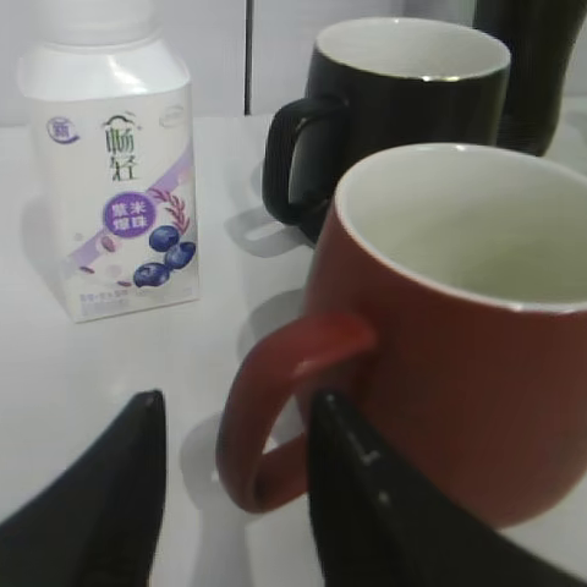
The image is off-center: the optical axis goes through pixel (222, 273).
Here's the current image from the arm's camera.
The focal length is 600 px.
Input: vector from the fingertips to the handle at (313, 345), camera axes (x forward, y left, z up), in millimeters?
Output: [20, -18, 18]
Input: Relative to the gripper's fingertips, what are the x, y and z of the bottle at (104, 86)? Camera axes x forward, y left, z up; units millimeters.
Output: [73, 40, 95]
Input: Please provide the x, y, z coordinates, in millimeters, of the black mug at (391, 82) in a frame centered at the closed fingertips of the gripper and aligned with the camera (x forward, y left, z up).
Output: [109, -61, 107]
